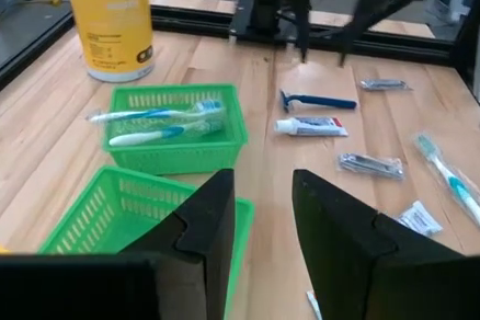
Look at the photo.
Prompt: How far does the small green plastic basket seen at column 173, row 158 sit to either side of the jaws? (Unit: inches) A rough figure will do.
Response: Left 3in

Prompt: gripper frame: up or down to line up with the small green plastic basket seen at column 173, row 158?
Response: Down

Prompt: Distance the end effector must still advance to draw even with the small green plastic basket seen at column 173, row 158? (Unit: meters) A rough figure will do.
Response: 0.26m

